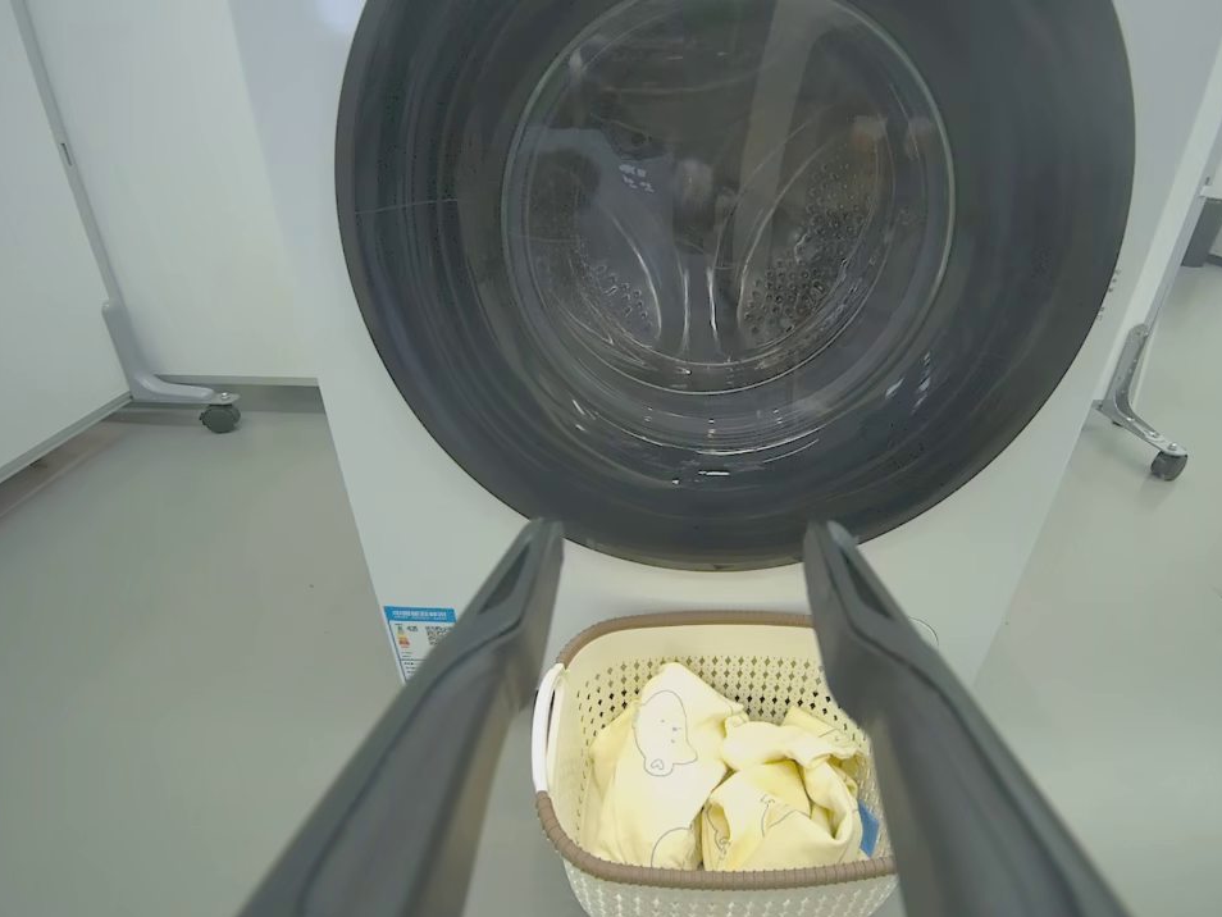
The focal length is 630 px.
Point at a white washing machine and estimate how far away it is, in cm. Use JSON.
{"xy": [702, 235], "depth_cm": 45.1}
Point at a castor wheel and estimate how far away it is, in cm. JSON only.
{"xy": [218, 418], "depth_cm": 110.9}
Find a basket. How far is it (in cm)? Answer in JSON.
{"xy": [748, 651], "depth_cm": 58.1}
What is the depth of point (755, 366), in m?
0.494
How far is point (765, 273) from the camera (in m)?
0.464
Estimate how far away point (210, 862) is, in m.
0.495
